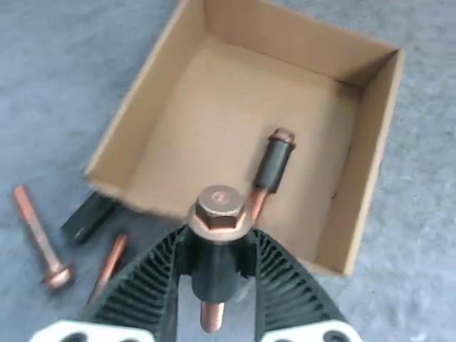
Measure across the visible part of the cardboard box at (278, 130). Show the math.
Actual size: about 15.2 cm
Edges: (133, 84), (379, 163)
Size in the image = sqrt((379 - 133)^2 + (163 - 84)^2) = 258 px
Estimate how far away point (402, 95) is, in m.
0.262
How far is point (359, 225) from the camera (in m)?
0.175
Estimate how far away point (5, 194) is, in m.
0.220
